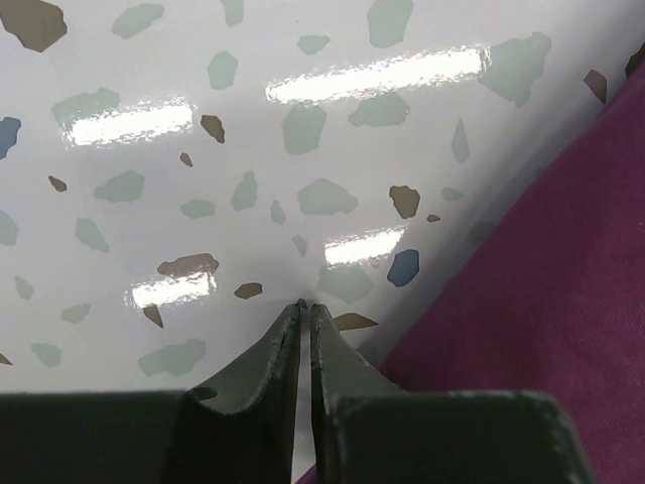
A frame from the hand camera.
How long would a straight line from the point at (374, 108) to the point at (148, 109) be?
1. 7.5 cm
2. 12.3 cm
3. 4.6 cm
1
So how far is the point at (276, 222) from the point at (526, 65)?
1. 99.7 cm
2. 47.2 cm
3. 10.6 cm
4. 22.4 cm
3
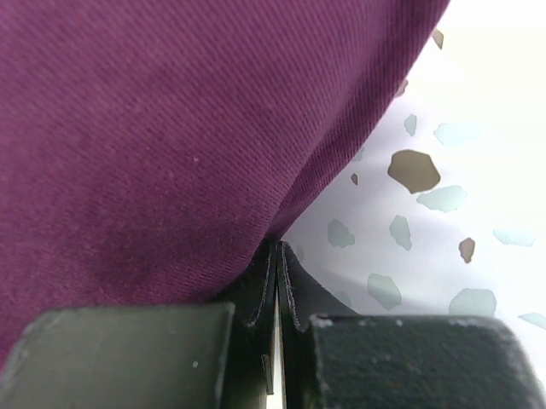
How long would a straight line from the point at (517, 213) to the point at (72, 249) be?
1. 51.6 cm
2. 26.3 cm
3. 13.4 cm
3
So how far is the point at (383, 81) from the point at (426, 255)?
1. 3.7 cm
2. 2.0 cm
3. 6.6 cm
3
